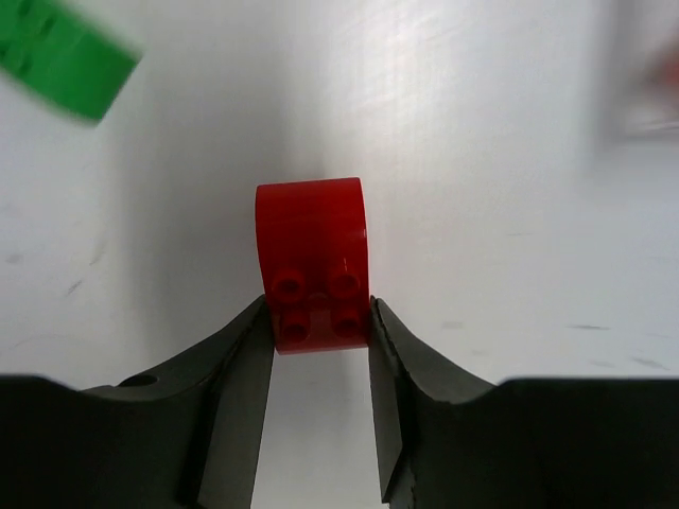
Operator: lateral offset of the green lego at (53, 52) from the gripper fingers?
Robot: left 8.3 cm
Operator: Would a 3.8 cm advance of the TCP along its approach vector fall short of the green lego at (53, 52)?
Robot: yes
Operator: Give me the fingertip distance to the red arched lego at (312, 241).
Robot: approximately 3.8 cm
